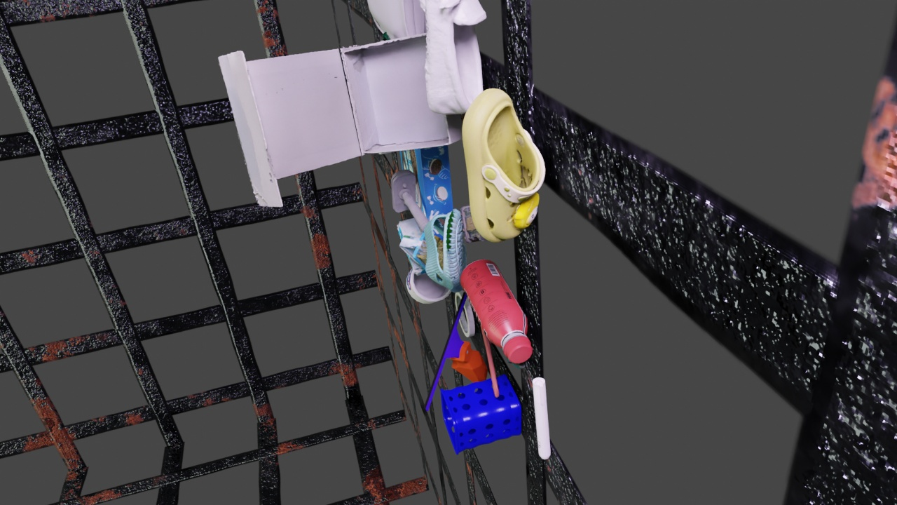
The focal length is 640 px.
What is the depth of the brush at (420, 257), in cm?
119.8
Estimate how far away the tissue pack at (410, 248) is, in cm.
129.7
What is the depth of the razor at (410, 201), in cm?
117.2
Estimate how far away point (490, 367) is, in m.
1.019
